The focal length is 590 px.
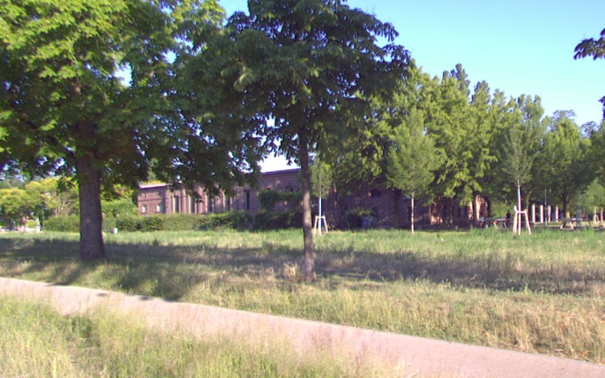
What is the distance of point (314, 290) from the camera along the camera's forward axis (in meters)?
8.80

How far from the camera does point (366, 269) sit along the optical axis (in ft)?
37.0

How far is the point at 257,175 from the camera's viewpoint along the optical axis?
723 inches

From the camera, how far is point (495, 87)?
123 feet

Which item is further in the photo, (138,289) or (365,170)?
(365,170)

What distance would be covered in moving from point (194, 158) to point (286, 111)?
24.0 ft

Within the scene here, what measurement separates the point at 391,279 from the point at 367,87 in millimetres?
3206

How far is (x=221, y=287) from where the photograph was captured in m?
10.1

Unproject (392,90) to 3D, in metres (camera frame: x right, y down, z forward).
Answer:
(1.65, -1.74, 10.73)

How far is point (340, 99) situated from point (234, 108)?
2.35m

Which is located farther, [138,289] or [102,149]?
[102,149]

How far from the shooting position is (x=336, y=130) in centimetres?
1175

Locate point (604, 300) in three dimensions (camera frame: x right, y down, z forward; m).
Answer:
(3.42, 1.23, 6.29)

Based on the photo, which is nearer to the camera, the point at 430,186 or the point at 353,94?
the point at 353,94

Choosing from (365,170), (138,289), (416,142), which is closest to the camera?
(138,289)

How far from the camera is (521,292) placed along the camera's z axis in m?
7.42

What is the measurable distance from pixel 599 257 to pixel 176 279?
8419 millimetres

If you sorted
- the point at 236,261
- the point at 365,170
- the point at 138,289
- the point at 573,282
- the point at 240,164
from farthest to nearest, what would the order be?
1. the point at 365,170
2. the point at 240,164
3. the point at 236,261
4. the point at 138,289
5. the point at 573,282

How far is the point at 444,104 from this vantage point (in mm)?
38633

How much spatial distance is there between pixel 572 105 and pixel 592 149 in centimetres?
2903

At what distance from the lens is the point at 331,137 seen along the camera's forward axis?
1142 centimetres

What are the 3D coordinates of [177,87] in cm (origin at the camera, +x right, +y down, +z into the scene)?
(-314, -251, 1585)

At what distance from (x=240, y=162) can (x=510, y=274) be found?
10.8m
